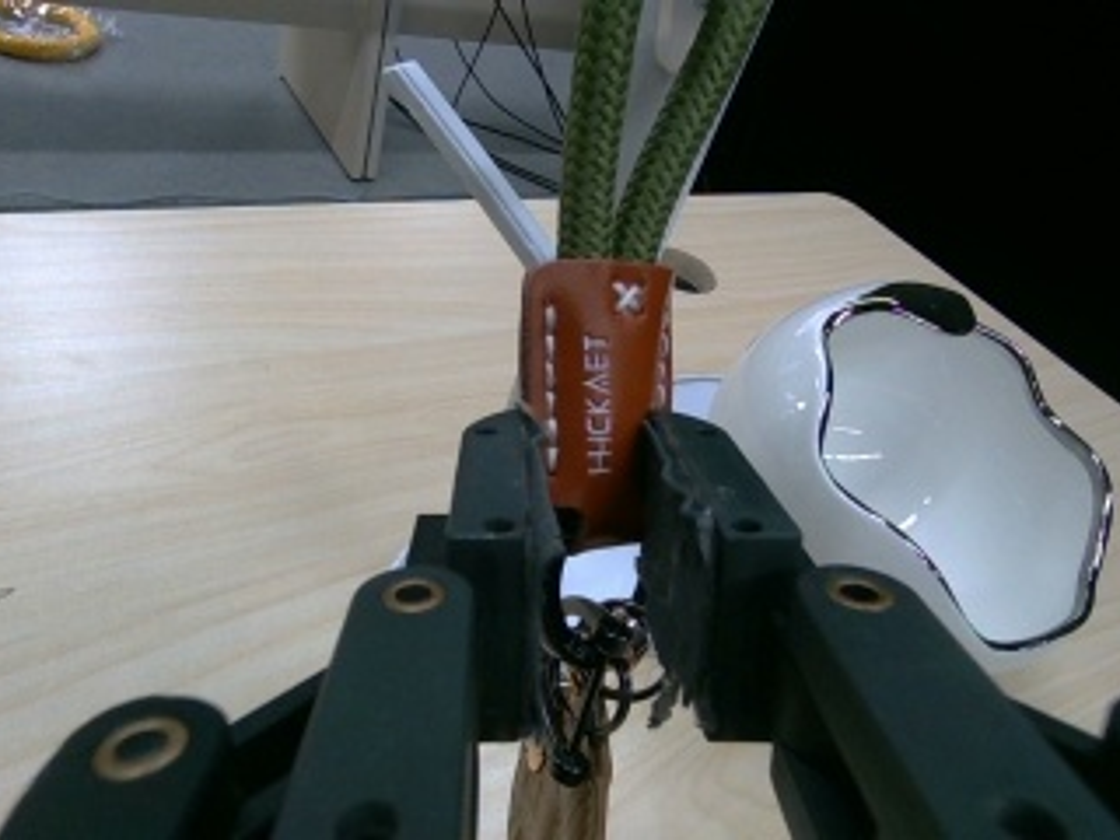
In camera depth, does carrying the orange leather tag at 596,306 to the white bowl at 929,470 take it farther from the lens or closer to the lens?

farther

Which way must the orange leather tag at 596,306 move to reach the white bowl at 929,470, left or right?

right

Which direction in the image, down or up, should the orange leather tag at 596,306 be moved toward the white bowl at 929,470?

down

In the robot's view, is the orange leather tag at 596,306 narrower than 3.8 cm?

yes

